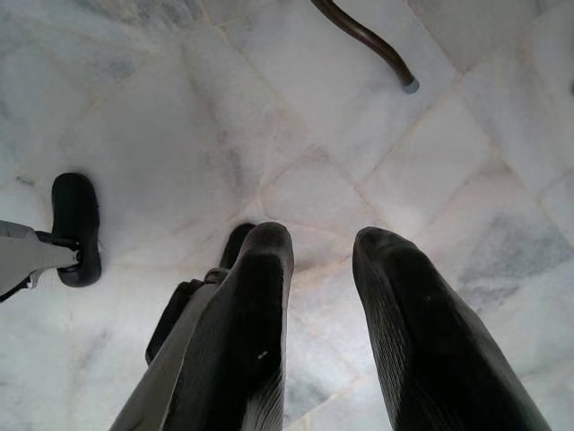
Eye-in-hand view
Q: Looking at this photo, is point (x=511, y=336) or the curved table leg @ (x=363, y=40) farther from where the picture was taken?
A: point (x=511, y=336)
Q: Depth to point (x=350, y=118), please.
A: 0.67 m
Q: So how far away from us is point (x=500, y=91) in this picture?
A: 0.70 m
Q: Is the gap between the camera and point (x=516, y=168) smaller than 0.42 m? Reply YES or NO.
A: NO
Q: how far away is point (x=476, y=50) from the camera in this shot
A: 0.69 m
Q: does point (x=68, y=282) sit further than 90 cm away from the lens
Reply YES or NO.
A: NO
